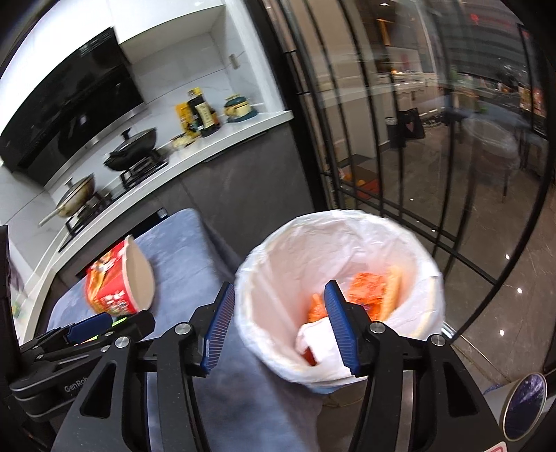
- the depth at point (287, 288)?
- Estimated at 357 mm.
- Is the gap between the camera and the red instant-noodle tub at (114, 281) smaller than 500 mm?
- Yep.
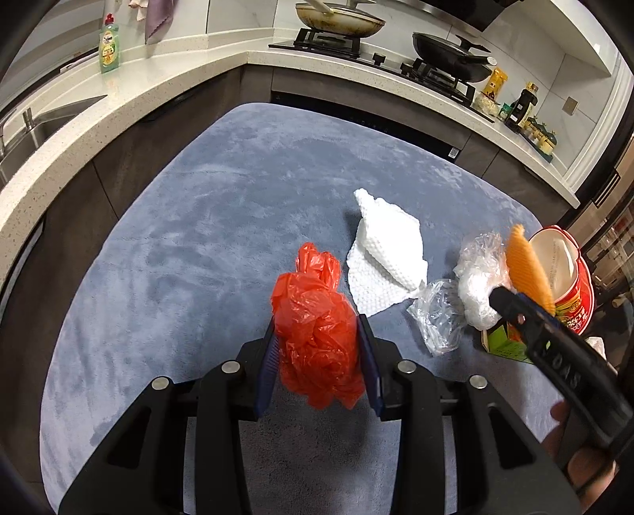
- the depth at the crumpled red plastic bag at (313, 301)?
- Estimated at 104 mm.
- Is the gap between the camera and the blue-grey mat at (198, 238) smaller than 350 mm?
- Yep.
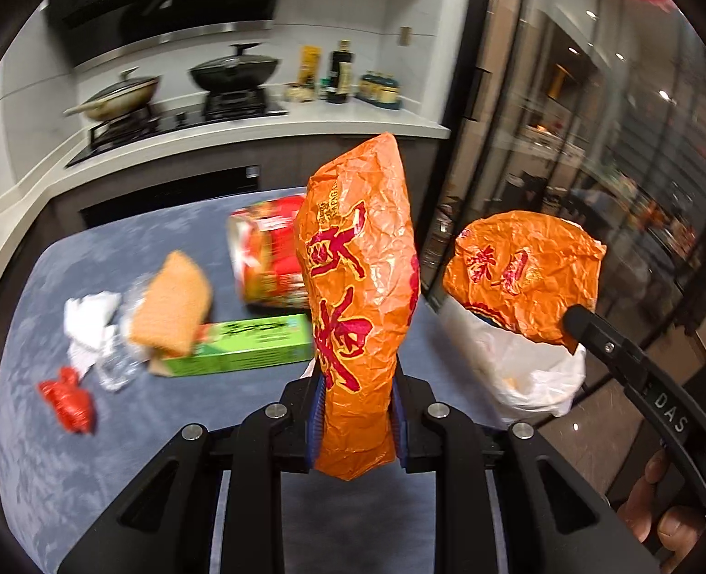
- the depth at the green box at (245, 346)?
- Estimated at 244 mm.
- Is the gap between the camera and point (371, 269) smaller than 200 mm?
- Yep.
